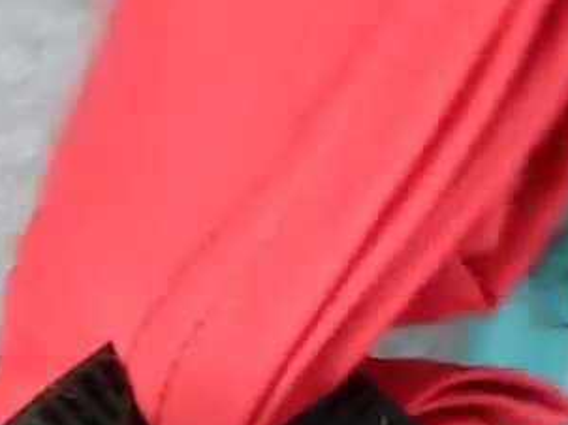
Operator: how far behind the spot at pixel <315, 369>, depth-wise, is the spot at pixel <561, 243>?
Robot: around 108mm
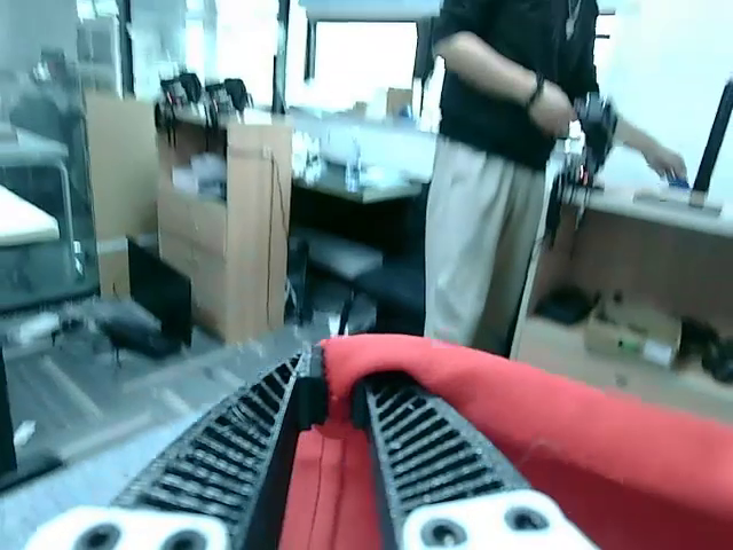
Operator: how far behind the low shelf at pixel <549, 335>, depth-wise, is the desk at pixel <360, 190>?
Robot: around 852mm
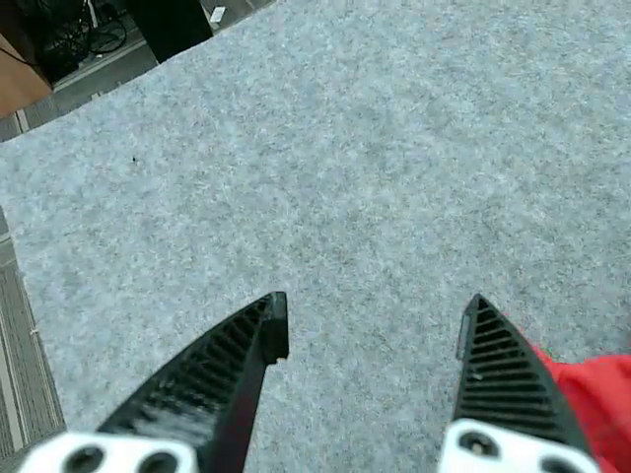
Operator: how far behind the spot at pixel <263, 259>, depth-wise, is the spot at pixel <91, 70>?
Robot: around 1547mm
